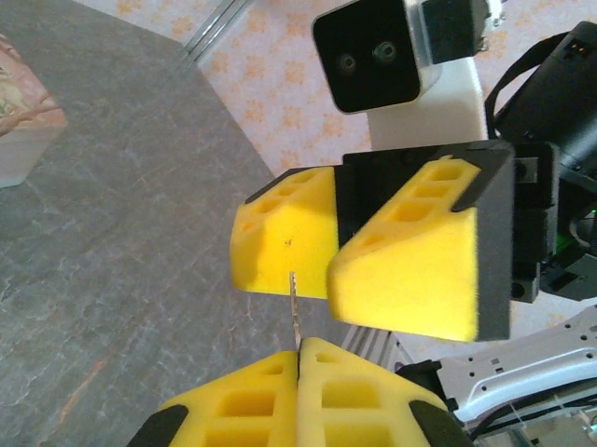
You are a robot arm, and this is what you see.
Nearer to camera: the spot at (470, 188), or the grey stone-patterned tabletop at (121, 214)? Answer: spot at (470, 188)
